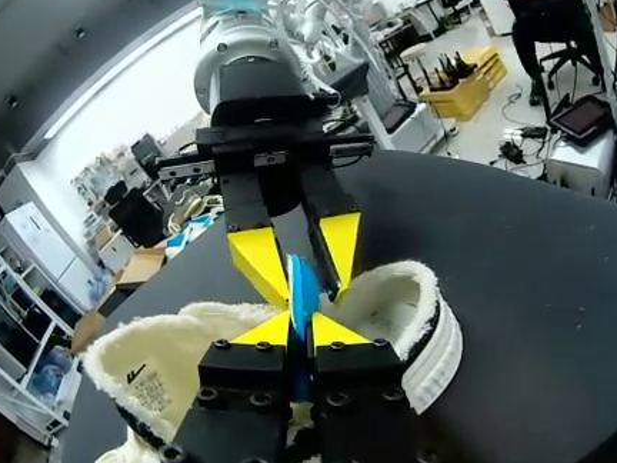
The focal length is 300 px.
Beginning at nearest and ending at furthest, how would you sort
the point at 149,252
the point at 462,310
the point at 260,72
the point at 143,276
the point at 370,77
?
the point at 462,310
the point at 260,72
the point at 143,276
the point at 149,252
the point at 370,77

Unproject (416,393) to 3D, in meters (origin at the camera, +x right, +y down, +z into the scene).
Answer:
(0.053, 0.081, 0.127)

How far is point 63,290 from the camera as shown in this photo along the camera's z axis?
2691 mm

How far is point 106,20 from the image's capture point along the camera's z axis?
2.711 metres

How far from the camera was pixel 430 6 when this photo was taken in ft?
14.128

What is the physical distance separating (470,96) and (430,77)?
0.348 metres

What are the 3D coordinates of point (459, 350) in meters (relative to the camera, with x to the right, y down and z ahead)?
(0.081, 0.066, 0.140)

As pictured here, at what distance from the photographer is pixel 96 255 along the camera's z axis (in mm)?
3605

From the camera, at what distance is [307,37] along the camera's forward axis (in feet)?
3.729

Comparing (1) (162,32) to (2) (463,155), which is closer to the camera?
(2) (463,155)

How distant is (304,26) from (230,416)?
1416 mm

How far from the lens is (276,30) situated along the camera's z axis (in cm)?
22.3

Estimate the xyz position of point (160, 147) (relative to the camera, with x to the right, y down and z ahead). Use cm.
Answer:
(-218.7, -120.2, 395.7)

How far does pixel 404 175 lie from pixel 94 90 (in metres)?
4.872

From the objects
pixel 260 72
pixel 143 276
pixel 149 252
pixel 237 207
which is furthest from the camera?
pixel 149 252

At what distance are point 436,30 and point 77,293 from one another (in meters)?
7.284

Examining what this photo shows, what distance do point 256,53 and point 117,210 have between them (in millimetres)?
3453

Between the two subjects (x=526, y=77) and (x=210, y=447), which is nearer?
(x=210, y=447)

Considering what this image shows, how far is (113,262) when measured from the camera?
3.211 meters

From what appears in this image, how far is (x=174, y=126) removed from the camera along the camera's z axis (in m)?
4.045

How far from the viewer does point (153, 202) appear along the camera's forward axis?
3761 millimetres

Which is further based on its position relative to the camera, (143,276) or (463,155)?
(463,155)

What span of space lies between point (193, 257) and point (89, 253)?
4246 millimetres
